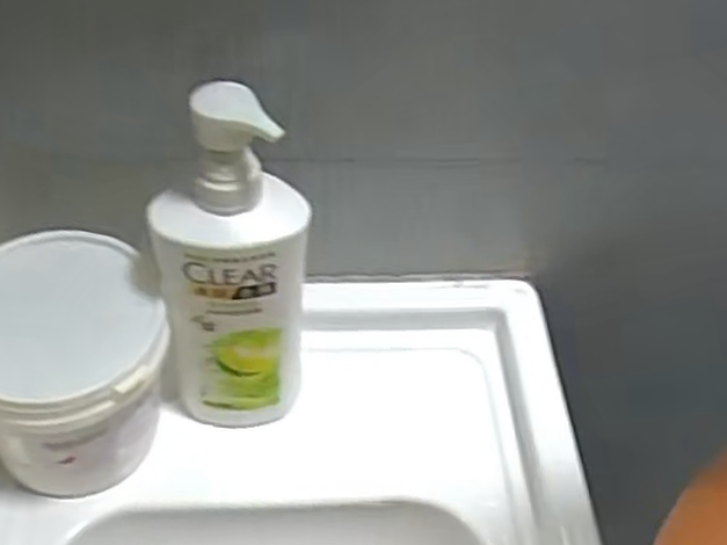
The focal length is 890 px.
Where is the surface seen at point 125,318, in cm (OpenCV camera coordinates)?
(-14.9, 2.9, 55.7)

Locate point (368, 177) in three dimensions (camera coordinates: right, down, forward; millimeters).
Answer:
(3, -63, 595)

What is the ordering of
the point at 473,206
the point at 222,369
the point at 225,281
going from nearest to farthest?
the point at 225,281
the point at 222,369
the point at 473,206

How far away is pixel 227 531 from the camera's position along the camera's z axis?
0.576 metres

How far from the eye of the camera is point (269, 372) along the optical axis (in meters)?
0.560

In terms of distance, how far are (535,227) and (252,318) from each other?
0.759ft

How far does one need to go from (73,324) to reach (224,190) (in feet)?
0.521

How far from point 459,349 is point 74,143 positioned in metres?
0.306

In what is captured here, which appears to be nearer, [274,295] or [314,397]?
[274,295]

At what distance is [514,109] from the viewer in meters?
0.575

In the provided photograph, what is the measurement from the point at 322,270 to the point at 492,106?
0.583ft

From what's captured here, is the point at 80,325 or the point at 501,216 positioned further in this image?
the point at 501,216

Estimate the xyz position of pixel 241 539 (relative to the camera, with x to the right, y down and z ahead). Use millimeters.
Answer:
(-79, 174, 577)

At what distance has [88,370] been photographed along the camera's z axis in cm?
56.4

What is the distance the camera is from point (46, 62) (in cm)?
52.7

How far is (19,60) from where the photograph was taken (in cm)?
52.6

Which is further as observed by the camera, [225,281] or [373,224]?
[373,224]

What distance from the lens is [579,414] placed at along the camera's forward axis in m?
0.849

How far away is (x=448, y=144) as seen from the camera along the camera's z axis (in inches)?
22.90

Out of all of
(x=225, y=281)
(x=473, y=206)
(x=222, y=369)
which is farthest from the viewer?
(x=473, y=206)

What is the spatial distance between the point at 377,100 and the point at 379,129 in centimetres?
2.0

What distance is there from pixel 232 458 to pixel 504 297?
23.0cm

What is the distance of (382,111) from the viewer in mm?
564
